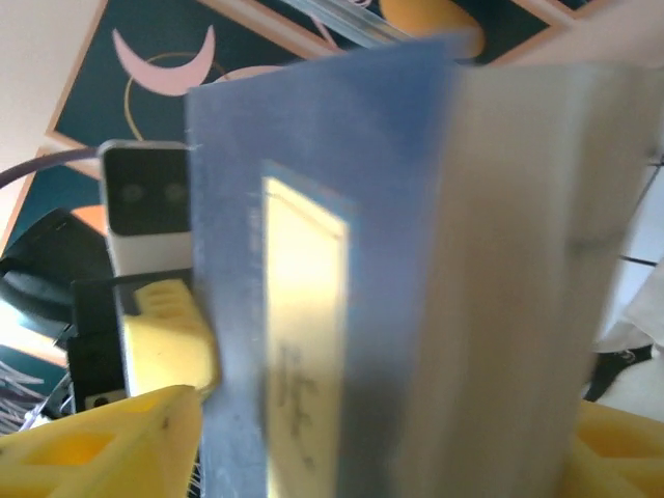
Prompt: Please report the distance between the lens and pixel (564, 440).
Response: 6.1 cm

Prompt: Checking: how far is pixel (190, 227) from my camera right now?
Response: 20.6 cm

Prompt: Say the depth of pixel (114, 50).
Response: 68.7 cm

Prompt: Can you see whether pixel (141, 457) or pixel (227, 370) is farther from the camera?
Response: pixel (227, 370)

